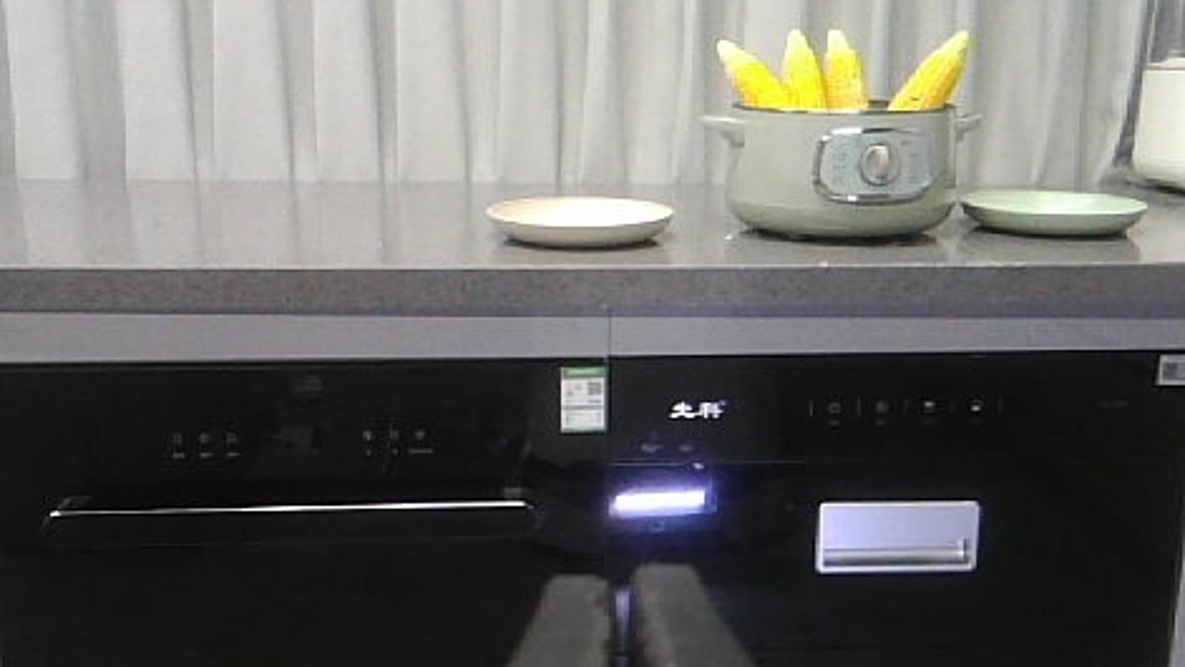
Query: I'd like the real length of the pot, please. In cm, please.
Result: 22 cm
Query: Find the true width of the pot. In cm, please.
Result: 12 cm
